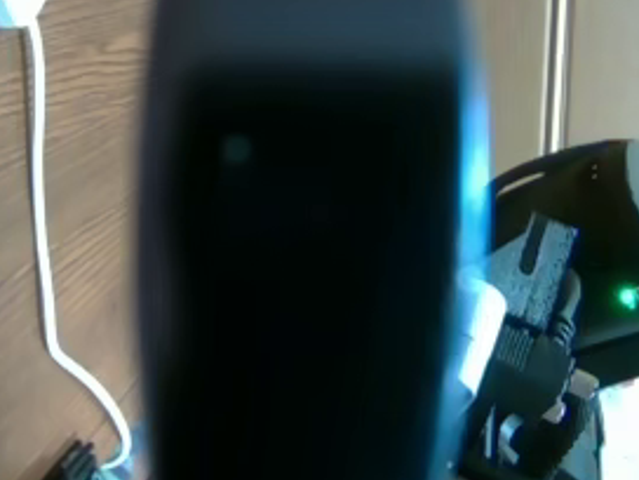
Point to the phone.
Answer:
[304,224]

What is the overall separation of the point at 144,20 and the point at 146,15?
11 mm

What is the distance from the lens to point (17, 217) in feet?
2.060

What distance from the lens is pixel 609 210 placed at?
23.9 cm

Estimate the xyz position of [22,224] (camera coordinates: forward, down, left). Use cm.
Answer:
(63.6, -1.3, 25.7)

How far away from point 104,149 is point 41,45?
15.2 centimetres

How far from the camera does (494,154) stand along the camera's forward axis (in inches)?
38.09

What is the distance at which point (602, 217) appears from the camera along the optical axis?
0.789ft

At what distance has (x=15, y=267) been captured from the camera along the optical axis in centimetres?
63.0

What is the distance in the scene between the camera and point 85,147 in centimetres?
72.3

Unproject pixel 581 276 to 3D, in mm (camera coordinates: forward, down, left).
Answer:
(247, 11, -80)

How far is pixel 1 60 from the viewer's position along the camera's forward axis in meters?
0.589

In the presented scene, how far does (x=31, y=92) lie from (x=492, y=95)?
552 mm

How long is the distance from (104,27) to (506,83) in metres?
0.479

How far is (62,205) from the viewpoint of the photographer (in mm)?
690
